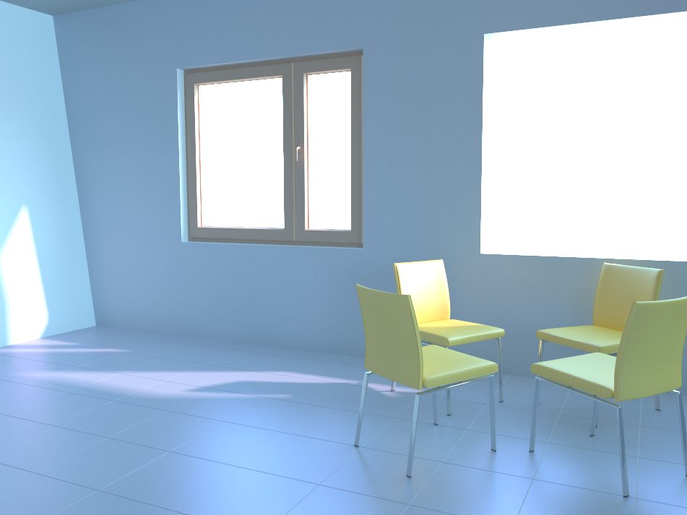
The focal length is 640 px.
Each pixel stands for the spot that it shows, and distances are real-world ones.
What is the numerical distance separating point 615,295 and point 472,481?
1432mm

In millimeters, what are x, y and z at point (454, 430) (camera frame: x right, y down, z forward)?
(505, 784, 2923)

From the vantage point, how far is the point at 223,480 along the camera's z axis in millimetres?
2416

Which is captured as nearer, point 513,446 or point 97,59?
point 513,446

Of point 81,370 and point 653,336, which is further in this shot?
point 81,370

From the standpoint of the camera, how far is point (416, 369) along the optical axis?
8.01ft

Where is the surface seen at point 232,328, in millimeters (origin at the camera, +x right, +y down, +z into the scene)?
(-799, 512, 4627)

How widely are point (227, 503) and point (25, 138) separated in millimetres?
3671

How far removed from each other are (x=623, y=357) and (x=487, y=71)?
2.09 meters

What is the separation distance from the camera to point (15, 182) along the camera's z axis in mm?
4672

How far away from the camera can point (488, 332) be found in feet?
10.6

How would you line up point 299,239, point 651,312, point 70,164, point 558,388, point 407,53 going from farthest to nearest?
1. point 70,164
2. point 299,239
3. point 407,53
4. point 558,388
5. point 651,312

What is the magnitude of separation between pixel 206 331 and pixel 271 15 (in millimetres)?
2282

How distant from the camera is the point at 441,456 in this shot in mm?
2631

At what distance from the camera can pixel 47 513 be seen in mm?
2167

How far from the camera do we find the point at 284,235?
4428 mm

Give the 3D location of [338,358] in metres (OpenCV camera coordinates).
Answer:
(-0.03, 0.66, 4.17)

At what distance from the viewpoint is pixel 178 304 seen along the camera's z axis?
15.8ft

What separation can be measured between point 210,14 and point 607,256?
3.07 m

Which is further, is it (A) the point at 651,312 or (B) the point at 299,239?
(B) the point at 299,239

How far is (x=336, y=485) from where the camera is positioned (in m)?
2.38

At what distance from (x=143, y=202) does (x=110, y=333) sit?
1042mm

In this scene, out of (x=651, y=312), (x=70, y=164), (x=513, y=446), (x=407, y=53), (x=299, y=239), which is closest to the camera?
(x=651, y=312)
